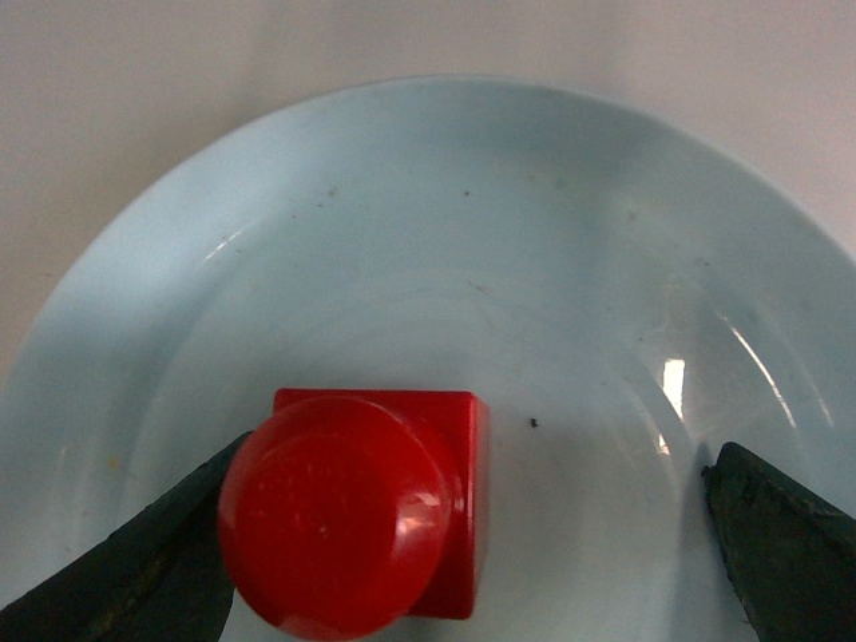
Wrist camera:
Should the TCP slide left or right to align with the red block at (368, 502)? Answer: The red block at (368, 502) lies to the gripper's left.
